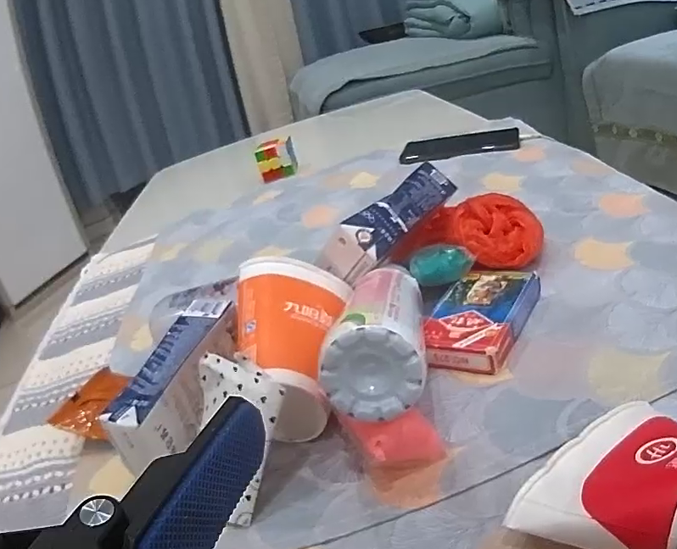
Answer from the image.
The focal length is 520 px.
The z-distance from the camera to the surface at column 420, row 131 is 85.5 centimeters.
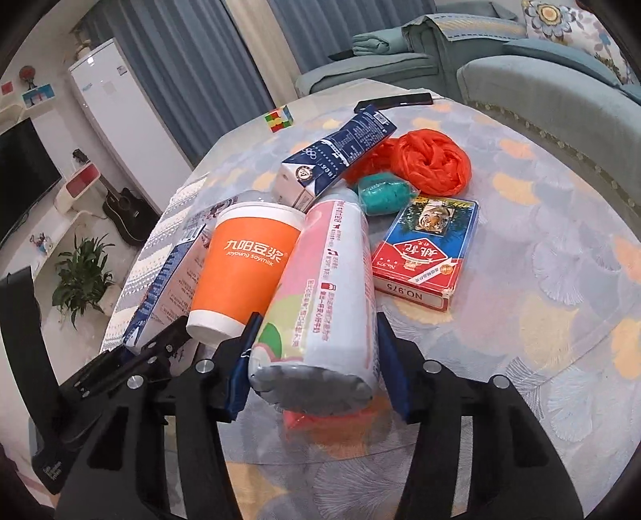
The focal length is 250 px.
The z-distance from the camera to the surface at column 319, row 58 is 157.3 centimeters.
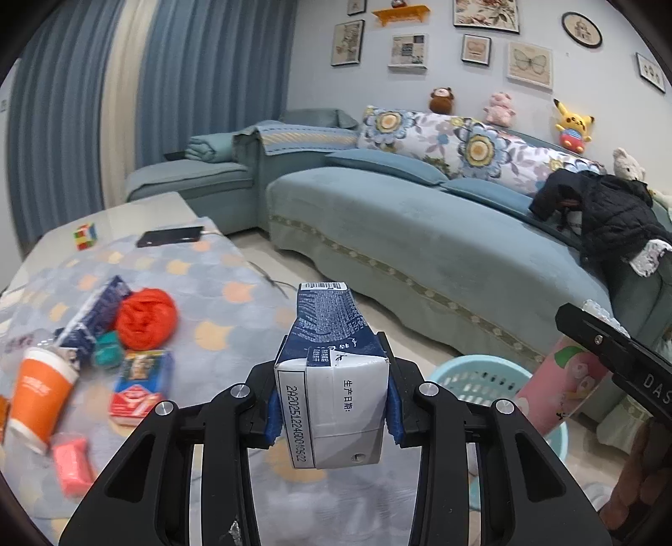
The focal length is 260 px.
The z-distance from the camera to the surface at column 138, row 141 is 141.7 centimeters.
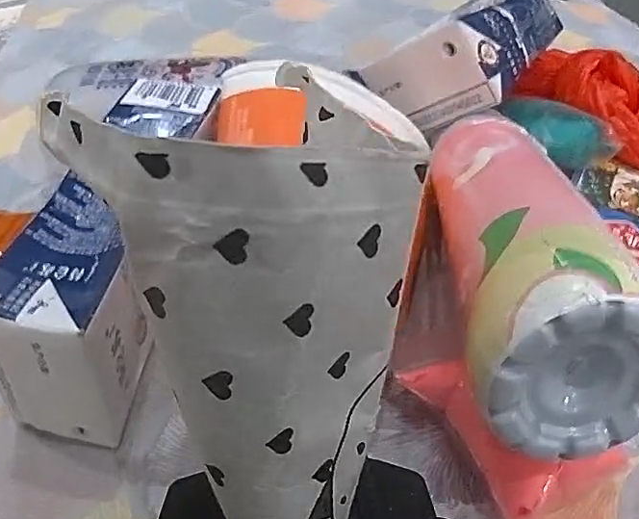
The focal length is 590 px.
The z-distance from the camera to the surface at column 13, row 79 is 35.8 centimeters.
